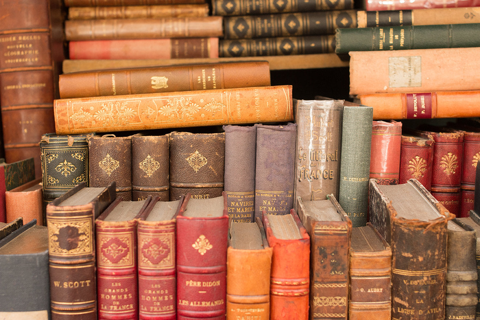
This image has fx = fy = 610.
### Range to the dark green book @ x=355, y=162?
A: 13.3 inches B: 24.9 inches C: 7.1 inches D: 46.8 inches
B

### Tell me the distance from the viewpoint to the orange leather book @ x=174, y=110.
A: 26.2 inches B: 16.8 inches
A

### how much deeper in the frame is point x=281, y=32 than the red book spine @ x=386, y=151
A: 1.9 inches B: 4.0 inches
B

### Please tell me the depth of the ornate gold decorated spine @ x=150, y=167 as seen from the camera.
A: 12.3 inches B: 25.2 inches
B

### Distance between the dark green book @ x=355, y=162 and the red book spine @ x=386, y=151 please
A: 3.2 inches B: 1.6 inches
B

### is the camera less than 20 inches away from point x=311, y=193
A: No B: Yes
A

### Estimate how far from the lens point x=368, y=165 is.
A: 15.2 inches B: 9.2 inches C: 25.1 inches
C

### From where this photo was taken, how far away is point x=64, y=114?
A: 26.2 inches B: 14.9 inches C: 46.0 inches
A

